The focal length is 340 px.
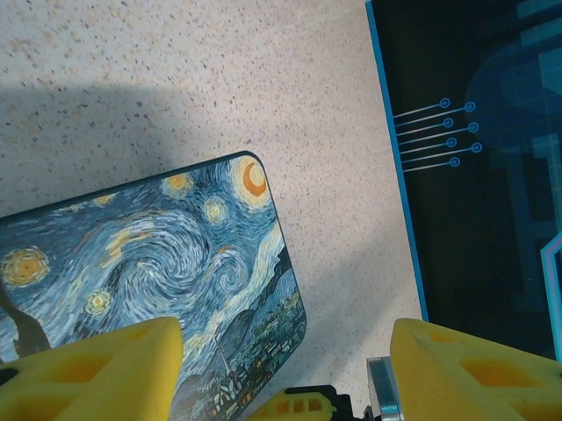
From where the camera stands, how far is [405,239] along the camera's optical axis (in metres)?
0.63

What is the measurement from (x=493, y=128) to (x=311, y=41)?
1.226ft

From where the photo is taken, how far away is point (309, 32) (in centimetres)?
43.6

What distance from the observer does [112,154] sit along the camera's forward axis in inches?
8.44

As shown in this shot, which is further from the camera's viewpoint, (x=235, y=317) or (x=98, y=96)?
(x=98, y=96)

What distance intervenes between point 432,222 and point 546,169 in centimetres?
20.4

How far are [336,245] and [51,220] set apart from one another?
34.5 centimetres

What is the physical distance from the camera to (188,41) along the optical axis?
10.81 inches

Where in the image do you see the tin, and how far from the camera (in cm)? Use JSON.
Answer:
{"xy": [176, 254], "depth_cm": 15.6}

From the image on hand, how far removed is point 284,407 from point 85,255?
188mm

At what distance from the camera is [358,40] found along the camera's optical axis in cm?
56.7

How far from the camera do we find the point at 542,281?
591mm

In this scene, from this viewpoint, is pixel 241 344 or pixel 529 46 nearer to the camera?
pixel 241 344

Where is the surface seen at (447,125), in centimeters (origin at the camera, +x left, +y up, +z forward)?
(-31.0, 15.7, 63.2)

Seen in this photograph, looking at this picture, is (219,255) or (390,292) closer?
(219,255)

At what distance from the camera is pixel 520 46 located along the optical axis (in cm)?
54.9

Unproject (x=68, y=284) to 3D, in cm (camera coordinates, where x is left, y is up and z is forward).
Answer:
(7.5, -2.6, 11.9)

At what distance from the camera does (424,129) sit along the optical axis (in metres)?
0.66
